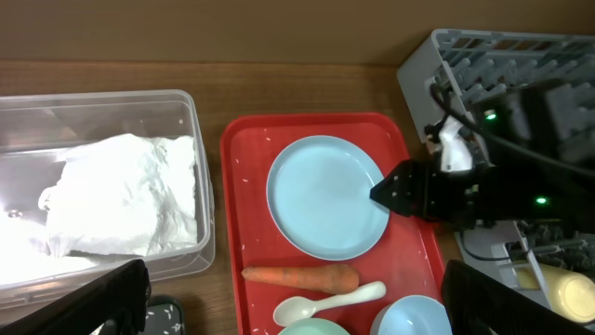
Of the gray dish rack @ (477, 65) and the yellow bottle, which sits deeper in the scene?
The gray dish rack.
